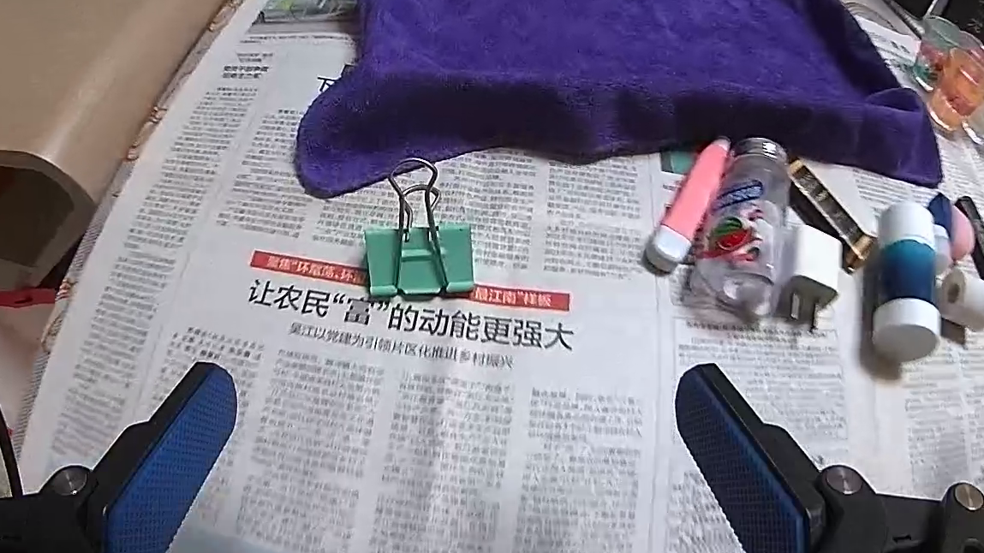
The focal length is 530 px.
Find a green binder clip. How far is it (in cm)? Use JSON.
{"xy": [430, 258], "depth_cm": 20.1}
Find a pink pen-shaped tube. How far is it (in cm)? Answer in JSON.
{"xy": [672, 238], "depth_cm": 20.9}
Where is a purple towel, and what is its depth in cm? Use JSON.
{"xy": [573, 33], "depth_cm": 29.4}
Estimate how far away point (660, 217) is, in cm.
22.8
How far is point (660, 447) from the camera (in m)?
0.172
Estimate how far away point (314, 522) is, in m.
0.157
